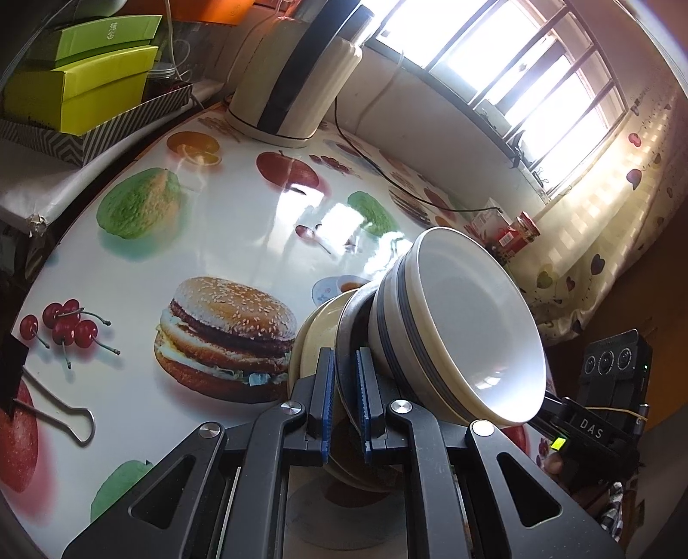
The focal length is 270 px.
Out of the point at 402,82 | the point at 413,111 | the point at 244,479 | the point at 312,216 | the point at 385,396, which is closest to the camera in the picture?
the point at 244,479

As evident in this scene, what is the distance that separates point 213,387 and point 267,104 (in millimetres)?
320

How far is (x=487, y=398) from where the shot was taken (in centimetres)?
13.0

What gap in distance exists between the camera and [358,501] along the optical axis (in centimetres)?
13.2

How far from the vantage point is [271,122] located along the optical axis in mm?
289

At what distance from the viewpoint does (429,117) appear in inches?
19.27

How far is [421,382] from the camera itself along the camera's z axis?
0.091m

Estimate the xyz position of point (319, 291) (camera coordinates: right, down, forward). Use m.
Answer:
(-0.018, 0.002, 0.217)

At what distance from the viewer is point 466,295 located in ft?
0.514

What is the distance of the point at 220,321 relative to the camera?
15.8cm

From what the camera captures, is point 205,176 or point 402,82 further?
point 402,82

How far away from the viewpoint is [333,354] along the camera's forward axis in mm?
116

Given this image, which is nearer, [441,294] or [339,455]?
[339,455]

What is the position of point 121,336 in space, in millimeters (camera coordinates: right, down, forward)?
(-132, 29, 115)

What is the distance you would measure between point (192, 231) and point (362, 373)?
0.167 metres

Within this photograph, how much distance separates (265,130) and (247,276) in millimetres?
230

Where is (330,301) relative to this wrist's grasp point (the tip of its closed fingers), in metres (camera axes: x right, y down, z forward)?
(-0.007, -0.026, 0.041)

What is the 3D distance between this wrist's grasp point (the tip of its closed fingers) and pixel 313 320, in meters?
0.035

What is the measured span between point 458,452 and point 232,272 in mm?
177

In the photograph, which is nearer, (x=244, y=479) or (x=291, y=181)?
(x=244, y=479)

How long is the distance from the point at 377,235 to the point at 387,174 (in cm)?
22.3

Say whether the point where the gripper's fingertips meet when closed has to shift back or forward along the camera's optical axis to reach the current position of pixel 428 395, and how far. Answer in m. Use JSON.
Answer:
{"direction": "back", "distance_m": 0.041}

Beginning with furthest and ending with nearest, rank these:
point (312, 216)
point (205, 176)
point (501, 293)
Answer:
point (312, 216)
point (205, 176)
point (501, 293)

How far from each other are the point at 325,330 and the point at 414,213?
1.097ft

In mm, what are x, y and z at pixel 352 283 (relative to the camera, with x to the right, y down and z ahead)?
(10, -5, 243)

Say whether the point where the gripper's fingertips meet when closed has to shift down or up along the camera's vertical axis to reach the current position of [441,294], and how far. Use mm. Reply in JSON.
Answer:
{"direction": "up", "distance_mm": 31}

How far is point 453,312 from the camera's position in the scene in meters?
0.155
